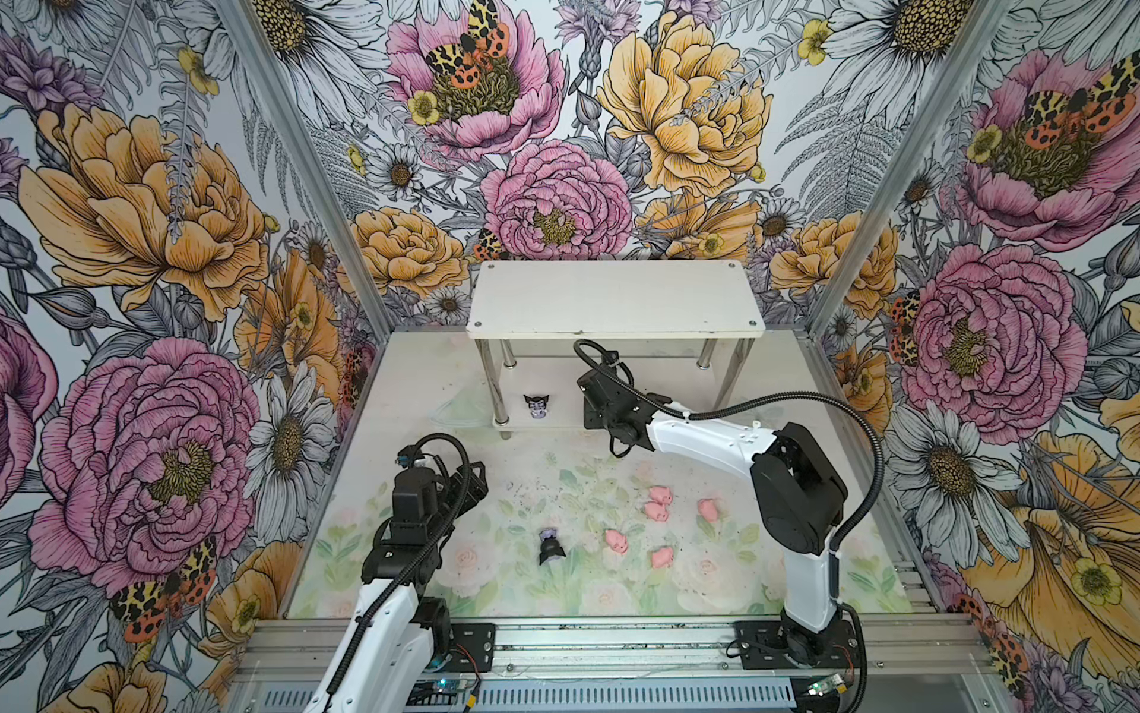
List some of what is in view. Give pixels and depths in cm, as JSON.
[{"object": "purple black-eared figure toy", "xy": [538, 406], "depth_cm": 92.7}, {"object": "black purple figure toy", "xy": [550, 547], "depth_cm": 83.8}, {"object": "white two-tier shelf", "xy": [508, 303], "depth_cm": 79.6}, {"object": "aluminium base rail", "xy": [567, 646], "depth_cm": 76.7}]
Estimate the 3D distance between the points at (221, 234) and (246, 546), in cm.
50.3
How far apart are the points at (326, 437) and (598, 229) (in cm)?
75.9
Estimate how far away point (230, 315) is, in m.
0.714
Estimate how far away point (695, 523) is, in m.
0.894
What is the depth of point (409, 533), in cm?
63.1
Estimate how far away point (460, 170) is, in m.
0.936
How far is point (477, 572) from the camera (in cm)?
83.1
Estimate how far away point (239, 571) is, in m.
0.735
